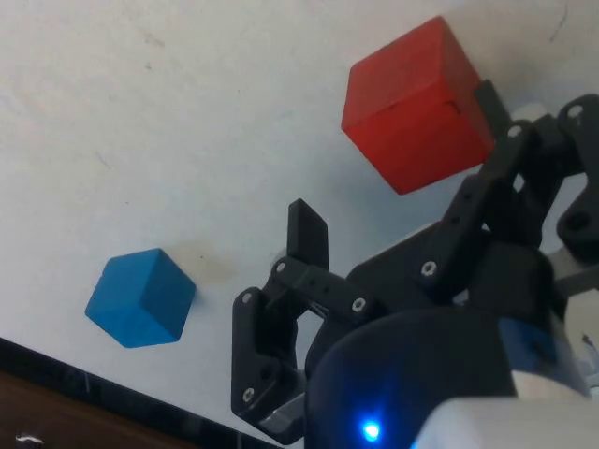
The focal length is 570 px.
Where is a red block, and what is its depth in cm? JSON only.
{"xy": [417, 103], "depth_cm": 23.0}
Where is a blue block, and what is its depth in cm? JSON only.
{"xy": [139, 297], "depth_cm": 38.3}
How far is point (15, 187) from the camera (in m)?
0.38
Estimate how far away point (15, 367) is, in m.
0.73
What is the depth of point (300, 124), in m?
0.31
